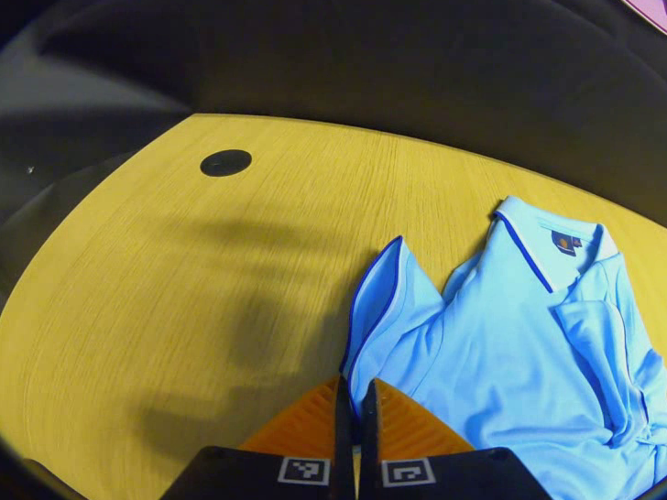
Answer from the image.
- delta depth the surface at (275,152) vs the light blue polo shirt at (508,347)? Reply in plain English.
- Estimated 11.9 centimeters.
- Compute the depth of the surface at (272,101) in camera coordinates. Reply in plain English.
- It's roughly 31.0 centimeters from the lens.
- Can you tell me which is farther away, the wooden table at (168,283) or the surface at (433,104)? Reply in plain English.
- It's the surface at (433,104).
- Please determine how far apart the wooden table at (168,283) and the light blue polo shirt at (508,347) are. Reply in plain English.
- Around 23.2 centimeters, point to point.
- Compare the depth of the surface at (348,37) and the surface at (250,295). Which is farther? Reply in plain English.
- I'd go with the surface at (348,37).
